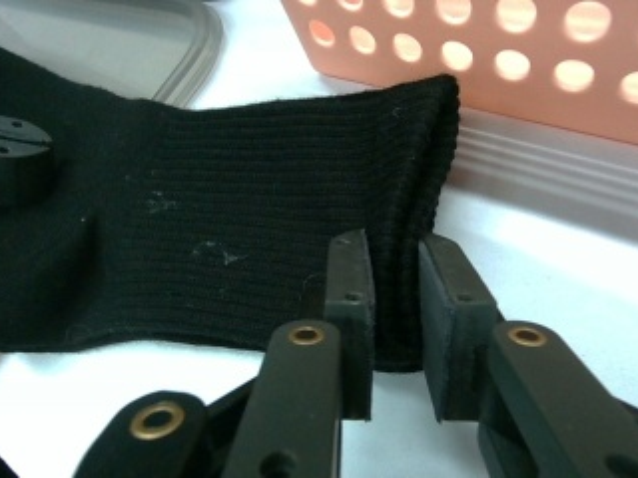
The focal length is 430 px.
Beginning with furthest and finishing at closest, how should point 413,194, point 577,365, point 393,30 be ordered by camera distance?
point 393,30 > point 413,194 > point 577,365

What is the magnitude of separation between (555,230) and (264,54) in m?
0.130

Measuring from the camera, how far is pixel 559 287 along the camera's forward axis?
0.340ft

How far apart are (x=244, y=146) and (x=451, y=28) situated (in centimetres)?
6.7

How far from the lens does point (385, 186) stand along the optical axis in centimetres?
10.0

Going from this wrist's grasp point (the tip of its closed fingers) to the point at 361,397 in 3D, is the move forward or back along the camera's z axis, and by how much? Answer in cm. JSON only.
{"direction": "back", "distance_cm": 3.8}

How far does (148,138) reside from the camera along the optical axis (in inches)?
5.98

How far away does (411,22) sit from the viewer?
0.370ft

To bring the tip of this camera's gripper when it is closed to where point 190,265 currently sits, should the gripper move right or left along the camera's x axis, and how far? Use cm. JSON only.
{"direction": "left", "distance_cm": 5.1}

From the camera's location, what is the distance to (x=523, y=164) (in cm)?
12.1

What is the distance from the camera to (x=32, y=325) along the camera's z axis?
0.124m

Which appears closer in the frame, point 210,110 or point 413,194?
point 413,194

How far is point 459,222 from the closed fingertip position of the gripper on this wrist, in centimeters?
2.7

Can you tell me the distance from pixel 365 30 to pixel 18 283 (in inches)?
4.72

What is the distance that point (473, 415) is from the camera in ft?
0.248

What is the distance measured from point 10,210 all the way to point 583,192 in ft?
0.587

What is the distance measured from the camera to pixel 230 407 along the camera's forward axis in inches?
2.50

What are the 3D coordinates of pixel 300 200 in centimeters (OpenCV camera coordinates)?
(-0.5, -1.0, 11.6)

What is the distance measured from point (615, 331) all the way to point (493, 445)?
0.051 meters

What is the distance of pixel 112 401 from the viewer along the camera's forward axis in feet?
0.421

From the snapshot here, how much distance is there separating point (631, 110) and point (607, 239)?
0.106ft

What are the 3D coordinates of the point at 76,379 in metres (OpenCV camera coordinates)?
(-0.073, 0.042, 0.135)

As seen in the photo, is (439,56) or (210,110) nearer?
(439,56)

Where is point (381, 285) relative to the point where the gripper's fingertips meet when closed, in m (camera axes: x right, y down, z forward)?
(-0.004, 0.002, -0.018)

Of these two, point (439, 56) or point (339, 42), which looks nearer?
point (439, 56)

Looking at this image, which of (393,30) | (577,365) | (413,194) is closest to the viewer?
(577,365)

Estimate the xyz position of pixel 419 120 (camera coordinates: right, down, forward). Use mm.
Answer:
(23, -28, 99)
